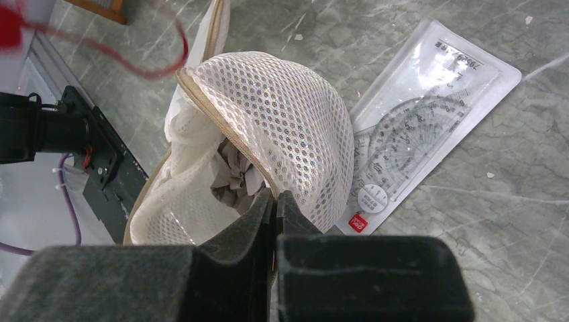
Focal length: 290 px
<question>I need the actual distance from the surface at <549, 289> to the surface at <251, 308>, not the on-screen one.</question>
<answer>~22.4 cm</answer>
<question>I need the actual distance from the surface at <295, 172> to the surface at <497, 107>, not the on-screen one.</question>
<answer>~15.3 cm</answer>
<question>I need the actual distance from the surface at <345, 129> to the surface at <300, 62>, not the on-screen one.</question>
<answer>~9.3 cm</answer>
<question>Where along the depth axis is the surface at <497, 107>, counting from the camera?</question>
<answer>~20.3 cm</answer>
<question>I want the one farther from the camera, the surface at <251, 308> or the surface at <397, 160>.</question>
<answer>The surface at <397, 160></answer>
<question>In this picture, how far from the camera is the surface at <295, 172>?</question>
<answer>~17.0 cm</answer>
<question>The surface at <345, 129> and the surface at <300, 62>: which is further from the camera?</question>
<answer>The surface at <300, 62></answer>
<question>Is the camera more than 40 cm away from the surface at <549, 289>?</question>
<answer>No</answer>
